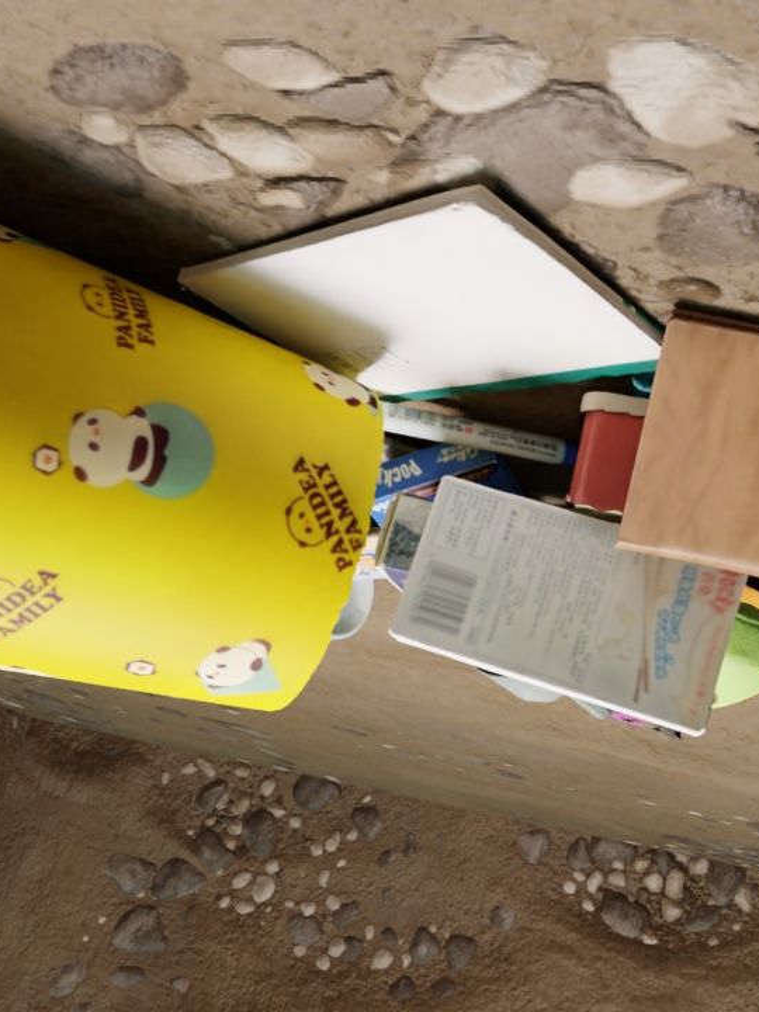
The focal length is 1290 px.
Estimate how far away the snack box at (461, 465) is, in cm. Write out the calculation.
Edges: (371, 510), (516, 479)
Physical span across the line of sight ≈ 9.4 cm
Apparent span = √((516 − 371)² + (510 − 479)²) = 148 px
Depth = focal length × physical span / apparent span = 1290 × 9.4 / 148 = 81.9 cm
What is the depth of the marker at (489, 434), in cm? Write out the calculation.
Edges: (383, 415), (575, 457)
Physical span across the line of sight ≈ 11.1 cm
Apparent span = √((575 − 383)² + (457 − 415)²) = 197 px
Depth = focal length × physical span / apparent span = 1290 × 11.1 / 197 = 72.7 cm
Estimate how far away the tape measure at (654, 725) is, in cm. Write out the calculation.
Edges: (608, 711), (700, 737)
Physical span across the line of sight ≈ 5.2 cm
Apparent span = √((700 − 608)² + (737 − 711)²) = 96 px
Depth = focal length × physical span / apparent span = 1290 × 5.2 / 96 = 69.9 cm
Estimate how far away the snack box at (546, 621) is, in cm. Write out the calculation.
Edges: (389, 524), (731, 633)
Physical span across the line of sight ≈ 17.3 cm
Apparent span = √((731 − 389)² + (633 − 524)²) = 359 px
Depth = focal length × physical span / apparent span = 1290 × 17.3 / 359 = 62.2 cm
